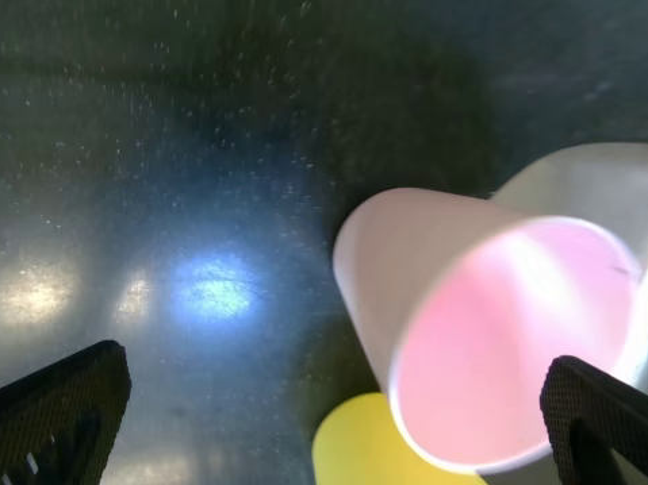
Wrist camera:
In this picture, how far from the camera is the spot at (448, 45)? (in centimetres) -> 17.4 cm.
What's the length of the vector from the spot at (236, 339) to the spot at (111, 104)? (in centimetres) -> About 10.1 cm, straight-line.
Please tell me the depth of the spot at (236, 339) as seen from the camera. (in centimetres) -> About 18.3 cm from the camera.
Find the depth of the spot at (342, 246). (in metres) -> The depth is 0.174 m.
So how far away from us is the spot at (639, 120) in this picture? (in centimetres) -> Approximately 21.3 cm.
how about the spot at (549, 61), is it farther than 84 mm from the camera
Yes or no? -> Yes.
